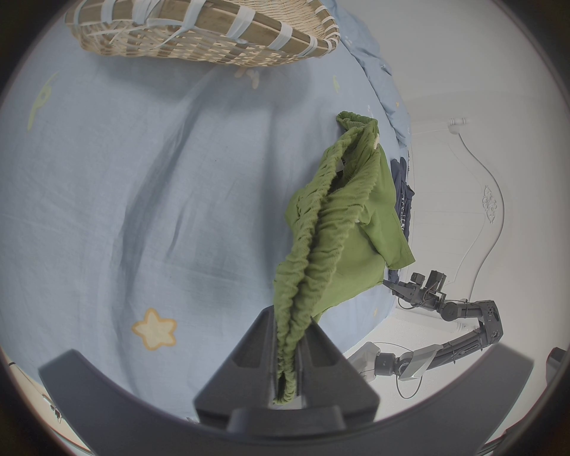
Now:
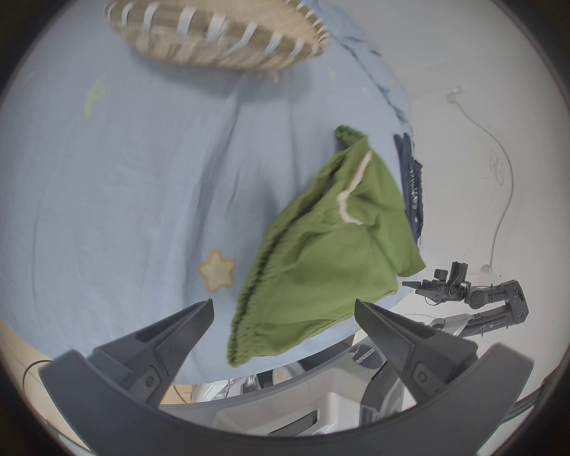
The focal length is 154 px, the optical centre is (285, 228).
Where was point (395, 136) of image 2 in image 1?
[392, 161]
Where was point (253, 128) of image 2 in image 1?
[213, 145]
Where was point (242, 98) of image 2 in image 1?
[207, 102]
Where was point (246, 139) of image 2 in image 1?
[199, 163]
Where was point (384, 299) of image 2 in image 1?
[357, 332]
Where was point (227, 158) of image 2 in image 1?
[168, 191]
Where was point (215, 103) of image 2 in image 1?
[166, 108]
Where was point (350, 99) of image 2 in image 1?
hidden
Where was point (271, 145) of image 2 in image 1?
[236, 171]
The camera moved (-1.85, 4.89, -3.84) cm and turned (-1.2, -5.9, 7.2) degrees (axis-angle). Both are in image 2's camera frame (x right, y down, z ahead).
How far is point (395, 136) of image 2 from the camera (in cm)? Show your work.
In image 1: (392, 161)
Lens distortion: too large to triangulate
Depth by eye ≈ 46.7 cm
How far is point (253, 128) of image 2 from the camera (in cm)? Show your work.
In image 1: (213, 145)
Lens distortion: too large to triangulate
Depth by eye ≈ 14.8 cm
